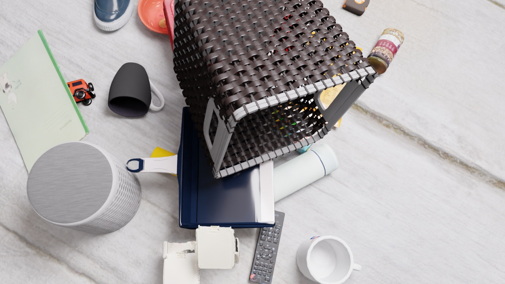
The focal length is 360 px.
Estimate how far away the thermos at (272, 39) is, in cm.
84.0
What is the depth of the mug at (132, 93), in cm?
79.4
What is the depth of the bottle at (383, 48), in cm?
88.9
